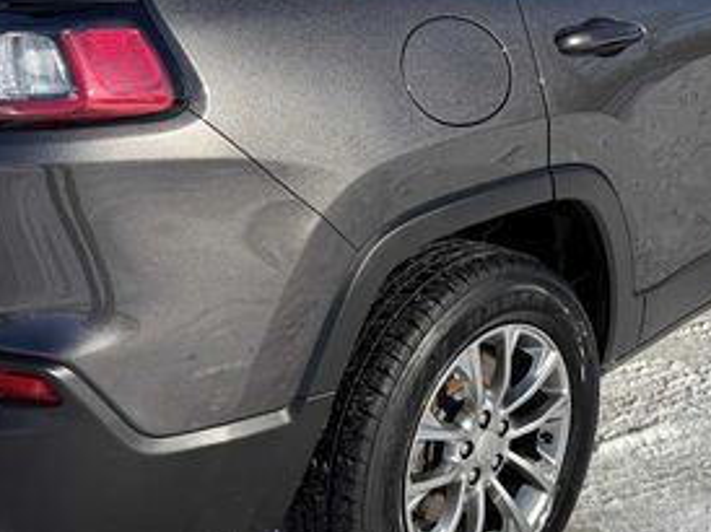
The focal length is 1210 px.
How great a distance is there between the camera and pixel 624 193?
2.63 m

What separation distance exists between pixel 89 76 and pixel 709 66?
1.56 metres

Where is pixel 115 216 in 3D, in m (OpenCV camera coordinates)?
(-0.36, -0.08, 1.86)

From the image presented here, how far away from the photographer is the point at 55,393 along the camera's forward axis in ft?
6.18

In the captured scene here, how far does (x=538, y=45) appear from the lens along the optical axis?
2.37m

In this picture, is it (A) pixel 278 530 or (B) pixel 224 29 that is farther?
(A) pixel 278 530

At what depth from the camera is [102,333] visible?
1889 millimetres

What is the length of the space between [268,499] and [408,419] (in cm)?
29

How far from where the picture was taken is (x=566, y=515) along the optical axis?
267 centimetres

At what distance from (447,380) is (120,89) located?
2.97 feet

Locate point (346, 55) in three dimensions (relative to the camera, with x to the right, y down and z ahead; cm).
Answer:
(-2, -36, 205)

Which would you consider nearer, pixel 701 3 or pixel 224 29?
pixel 224 29

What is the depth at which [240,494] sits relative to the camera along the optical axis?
2.13m

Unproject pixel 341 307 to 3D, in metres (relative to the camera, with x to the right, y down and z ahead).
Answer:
(-0.02, 0.07, 2.11)

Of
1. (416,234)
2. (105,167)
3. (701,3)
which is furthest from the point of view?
(701,3)

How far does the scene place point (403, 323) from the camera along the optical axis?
7.32ft

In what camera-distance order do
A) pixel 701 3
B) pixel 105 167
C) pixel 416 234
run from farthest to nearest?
pixel 701 3 → pixel 416 234 → pixel 105 167

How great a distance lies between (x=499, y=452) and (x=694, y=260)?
795mm

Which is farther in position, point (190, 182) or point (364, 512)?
point (364, 512)

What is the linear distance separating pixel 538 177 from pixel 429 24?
0.41 m

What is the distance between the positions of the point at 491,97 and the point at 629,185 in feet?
1.71

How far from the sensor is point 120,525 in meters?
2.05

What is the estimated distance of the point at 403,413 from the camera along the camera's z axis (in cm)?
224
